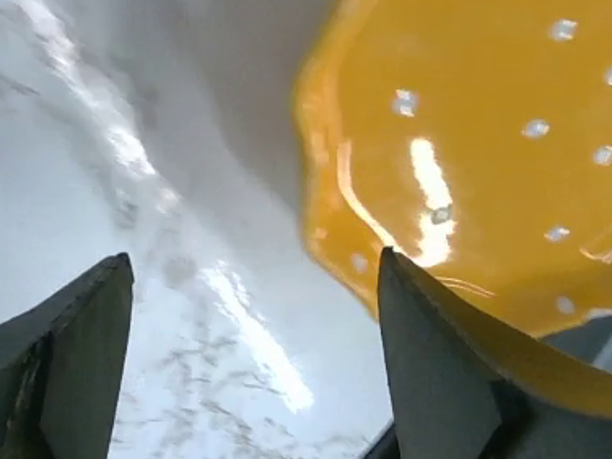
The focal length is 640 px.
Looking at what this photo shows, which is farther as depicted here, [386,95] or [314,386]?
[314,386]

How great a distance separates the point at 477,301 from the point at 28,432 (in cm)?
19.3

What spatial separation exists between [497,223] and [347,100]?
8.1cm

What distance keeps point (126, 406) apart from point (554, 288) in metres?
0.17

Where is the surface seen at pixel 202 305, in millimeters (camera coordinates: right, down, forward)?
(-38, 27, 234)

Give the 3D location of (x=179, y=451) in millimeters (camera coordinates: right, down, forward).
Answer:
(-49, 86, 250)

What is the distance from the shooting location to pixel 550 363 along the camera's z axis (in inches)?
3.43

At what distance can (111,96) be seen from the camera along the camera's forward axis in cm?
18.4

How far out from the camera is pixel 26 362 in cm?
8.4

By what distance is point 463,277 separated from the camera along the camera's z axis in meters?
0.24

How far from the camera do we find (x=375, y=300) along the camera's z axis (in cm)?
20.9

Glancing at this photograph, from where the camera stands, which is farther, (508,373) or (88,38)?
(88,38)

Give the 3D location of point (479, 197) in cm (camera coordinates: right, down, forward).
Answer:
(5.8, -1.1, 21.9)

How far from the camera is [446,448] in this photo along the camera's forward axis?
0.10 metres

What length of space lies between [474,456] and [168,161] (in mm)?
145

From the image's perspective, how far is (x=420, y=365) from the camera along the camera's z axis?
112 mm

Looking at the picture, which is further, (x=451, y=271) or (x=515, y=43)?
(x=451, y=271)

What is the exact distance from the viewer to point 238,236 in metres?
0.23

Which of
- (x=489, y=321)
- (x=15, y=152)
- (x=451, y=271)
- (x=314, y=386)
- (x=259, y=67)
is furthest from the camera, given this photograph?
(x=314, y=386)

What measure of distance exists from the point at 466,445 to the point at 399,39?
4.65 inches

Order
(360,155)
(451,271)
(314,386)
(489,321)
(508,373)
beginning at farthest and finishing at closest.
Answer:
(314,386)
(451,271)
(360,155)
(489,321)
(508,373)

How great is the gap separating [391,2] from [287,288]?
0.423ft

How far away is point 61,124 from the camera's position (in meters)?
0.18
